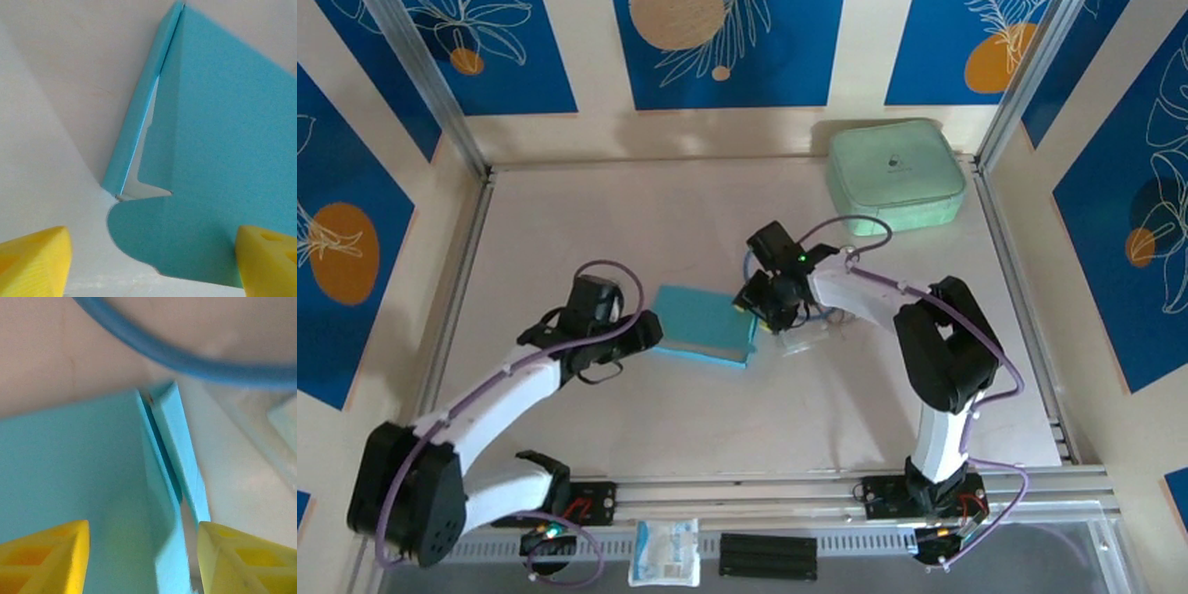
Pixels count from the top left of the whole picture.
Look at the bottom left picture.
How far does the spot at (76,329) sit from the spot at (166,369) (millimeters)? Just about 50 millimeters.
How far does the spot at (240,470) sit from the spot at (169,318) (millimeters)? Just about 75 millimeters.
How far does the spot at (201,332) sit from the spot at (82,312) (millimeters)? Just about 58 millimeters.
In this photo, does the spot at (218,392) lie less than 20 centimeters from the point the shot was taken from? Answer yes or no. Yes
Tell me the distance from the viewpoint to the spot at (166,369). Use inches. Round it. Approximately 4 inches.
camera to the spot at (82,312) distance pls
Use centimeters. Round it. Close to 11 centimeters.
